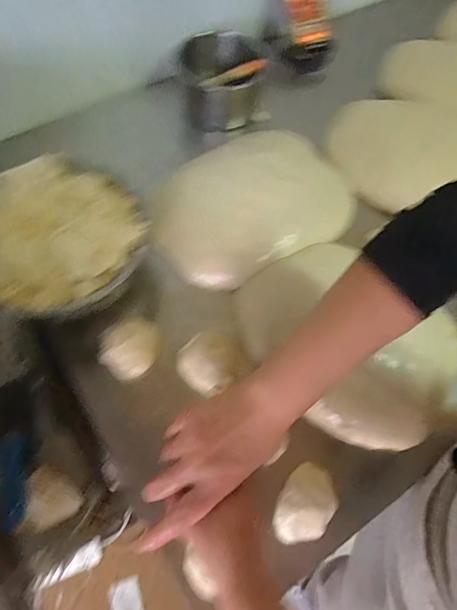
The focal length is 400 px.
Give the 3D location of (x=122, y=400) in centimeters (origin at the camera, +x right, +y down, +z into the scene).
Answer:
(-14.0, 12.6, 52.2)

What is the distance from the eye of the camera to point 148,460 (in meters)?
0.507

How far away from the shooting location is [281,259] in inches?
22.44

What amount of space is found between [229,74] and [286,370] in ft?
1.994

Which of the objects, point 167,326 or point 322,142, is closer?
point 167,326

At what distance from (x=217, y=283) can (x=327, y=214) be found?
0.209m

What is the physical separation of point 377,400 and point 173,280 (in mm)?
327

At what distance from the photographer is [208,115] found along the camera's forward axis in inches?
28.98

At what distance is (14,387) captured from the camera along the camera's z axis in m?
0.570

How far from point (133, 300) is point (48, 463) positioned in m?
0.246

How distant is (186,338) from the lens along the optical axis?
1.865 ft

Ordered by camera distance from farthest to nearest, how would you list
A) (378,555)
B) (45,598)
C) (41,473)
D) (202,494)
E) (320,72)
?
(45,598) → (320,72) → (378,555) → (41,473) → (202,494)

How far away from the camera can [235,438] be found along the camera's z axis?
33.3 centimetres

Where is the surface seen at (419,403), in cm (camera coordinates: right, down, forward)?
(23.2, 12.0, 48.1)

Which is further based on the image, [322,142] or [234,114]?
[322,142]

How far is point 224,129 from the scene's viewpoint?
0.749 meters

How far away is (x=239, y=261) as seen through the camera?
57.1 centimetres

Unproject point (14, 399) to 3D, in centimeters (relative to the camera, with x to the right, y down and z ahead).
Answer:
(-30.5, 13.5, 56.4)

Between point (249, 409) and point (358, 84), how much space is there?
84.1 cm

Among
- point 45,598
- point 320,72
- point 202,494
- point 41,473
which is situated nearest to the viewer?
point 202,494

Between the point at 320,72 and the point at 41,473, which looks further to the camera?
the point at 320,72

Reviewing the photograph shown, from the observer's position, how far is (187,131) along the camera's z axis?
2.510 feet

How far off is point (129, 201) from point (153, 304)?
153mm
